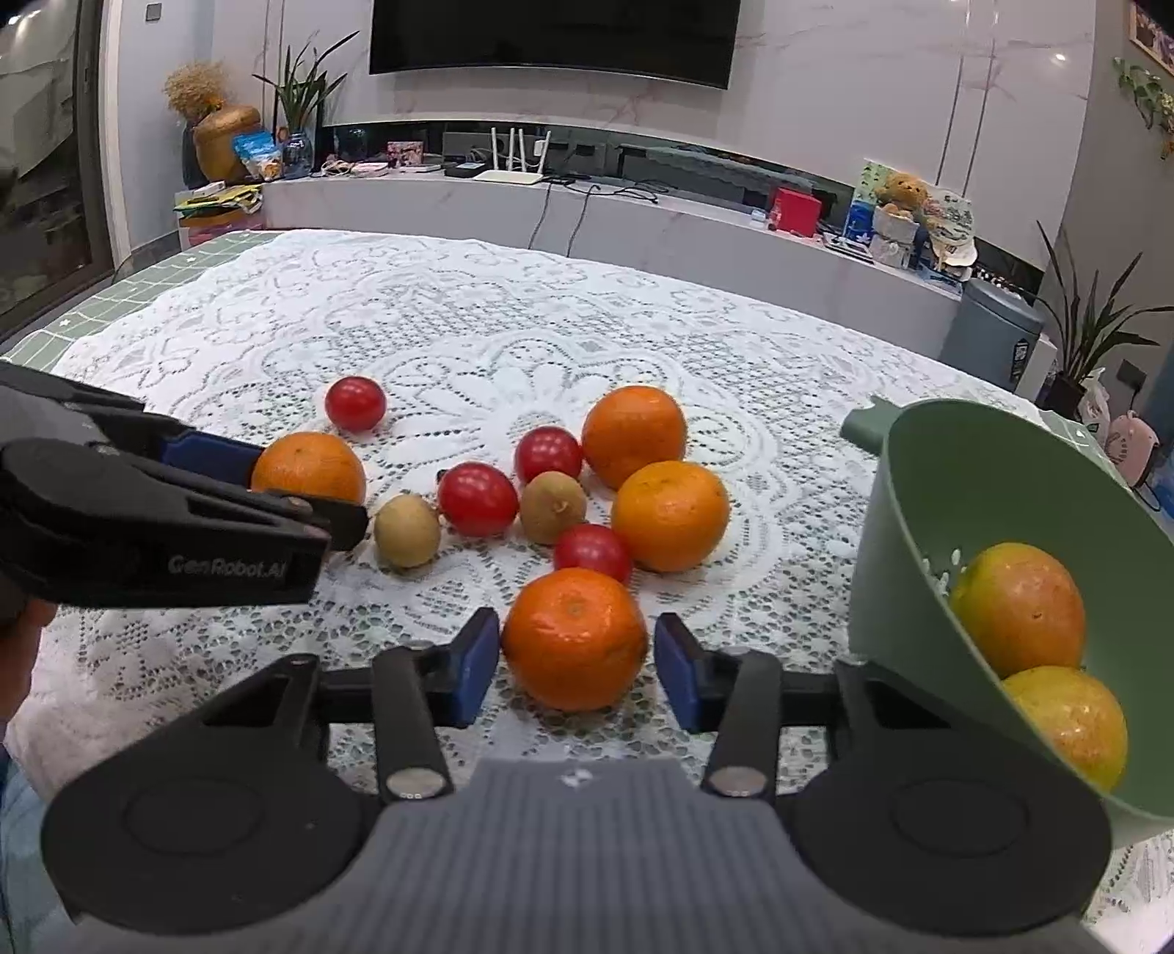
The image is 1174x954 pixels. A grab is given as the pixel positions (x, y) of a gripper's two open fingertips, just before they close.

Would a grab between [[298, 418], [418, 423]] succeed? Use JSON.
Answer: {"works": true}

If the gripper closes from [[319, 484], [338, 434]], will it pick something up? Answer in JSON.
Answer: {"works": false, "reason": "misses"}

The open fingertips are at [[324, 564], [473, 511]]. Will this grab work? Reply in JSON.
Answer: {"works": false, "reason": "blocked"}

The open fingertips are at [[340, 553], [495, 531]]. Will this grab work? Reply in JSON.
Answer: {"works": false, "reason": "blocked"}

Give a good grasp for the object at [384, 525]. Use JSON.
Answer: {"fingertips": [[360, 523], [460, 575]]}

